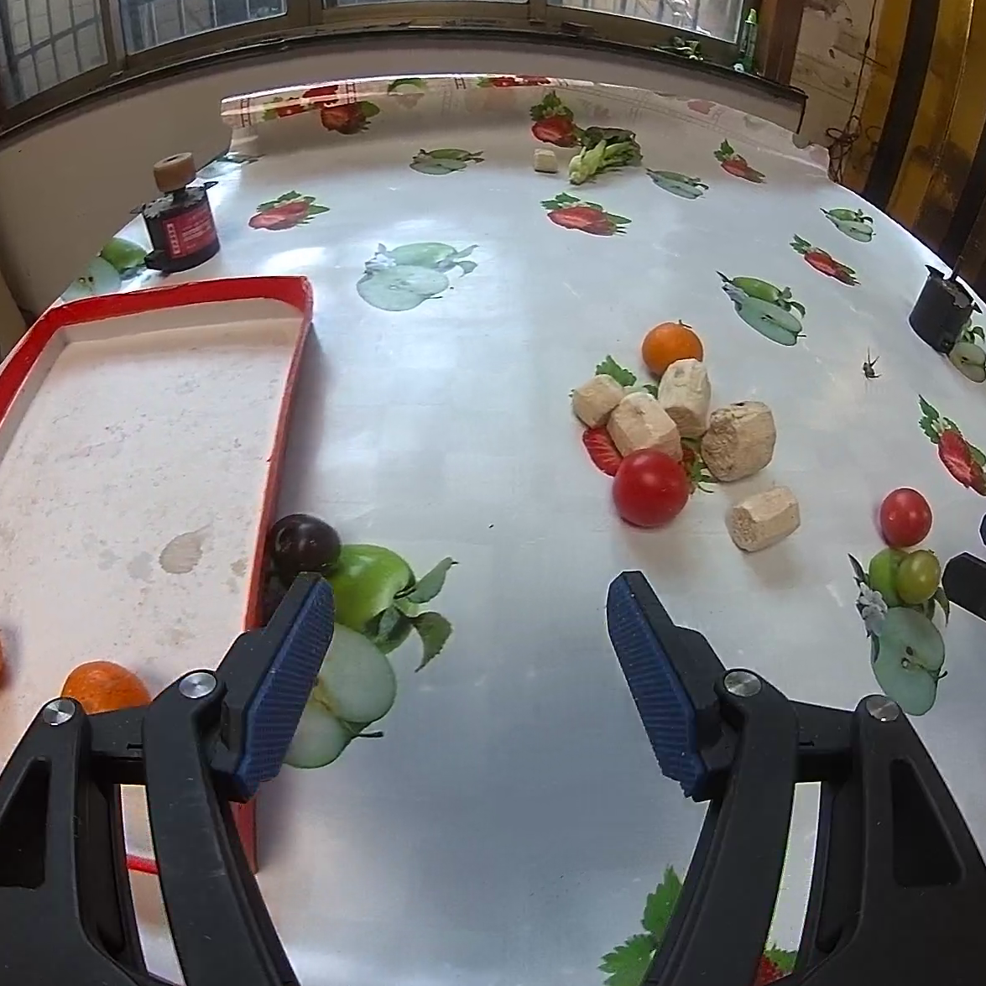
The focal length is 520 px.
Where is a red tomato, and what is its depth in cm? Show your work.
Position in the image: (651, 488)
Endpoints: (632, 523), (666, 455)
Size in pixels = √((666 - 632)² + (523 - 455)²) = 76 px
Real size ≈ 3.1 cm
Depth = focal length · real size / size in pixels = 520 · 3.1 / 76 = 21.2 cm
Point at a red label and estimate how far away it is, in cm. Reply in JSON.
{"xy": [190, 231], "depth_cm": 33.8}
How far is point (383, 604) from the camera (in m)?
0.188
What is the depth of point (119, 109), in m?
1.036
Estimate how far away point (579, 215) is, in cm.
41.5
